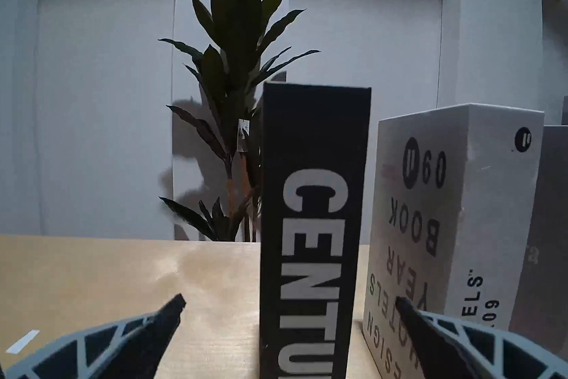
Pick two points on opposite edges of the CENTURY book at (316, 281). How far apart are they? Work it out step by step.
Actual span ≈ 4.6 cm
Edges: (260, 278), (355, 284)
Span in the image = √((355 - 260)² + (284 - 278)²) = 95 px
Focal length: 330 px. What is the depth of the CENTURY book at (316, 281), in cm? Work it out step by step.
Distance from the camera = focal length × actual span / span in the image = 330 × 4.6 / 95 = 16.0 cm
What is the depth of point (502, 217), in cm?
16.6
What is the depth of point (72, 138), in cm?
153.9
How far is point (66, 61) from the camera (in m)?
1.46
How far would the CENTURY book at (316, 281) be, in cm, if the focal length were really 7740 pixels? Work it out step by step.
Distance from the camera = focal length × actual span / span in the image = 7740 × 4.6 / 95 = 374.8 cm
